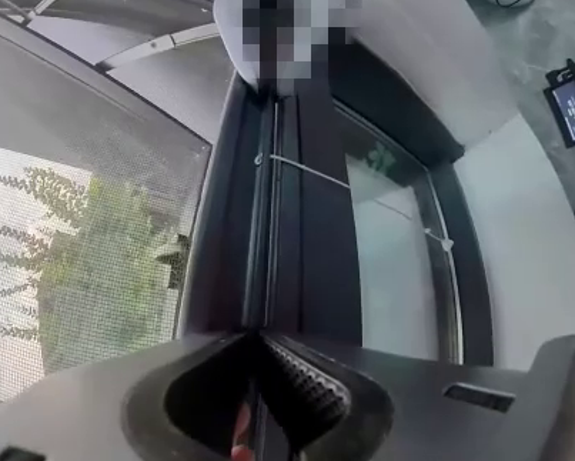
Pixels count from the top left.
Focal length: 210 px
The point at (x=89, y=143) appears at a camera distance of 31.6 cm.
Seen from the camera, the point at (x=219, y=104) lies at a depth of 51.5 cm.
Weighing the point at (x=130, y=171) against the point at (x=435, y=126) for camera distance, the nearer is the point at (x=130, y=171).
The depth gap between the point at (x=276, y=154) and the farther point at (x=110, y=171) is 20.1 cm.
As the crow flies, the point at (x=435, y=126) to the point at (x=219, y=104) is 59.9 cm.
